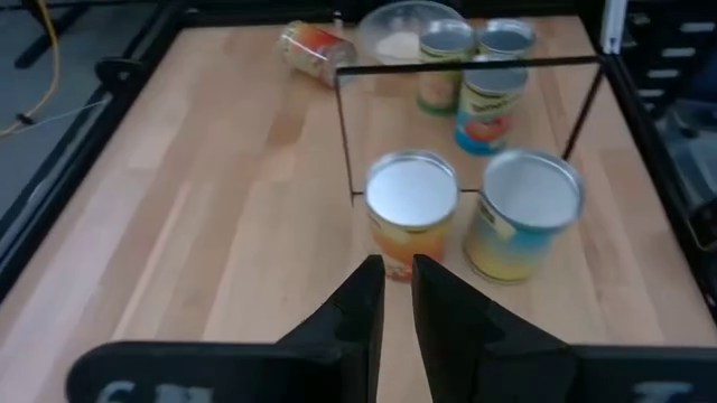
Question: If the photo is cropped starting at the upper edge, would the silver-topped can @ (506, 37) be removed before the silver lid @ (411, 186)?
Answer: Yes

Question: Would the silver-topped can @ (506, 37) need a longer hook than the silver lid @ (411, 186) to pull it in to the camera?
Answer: Yes

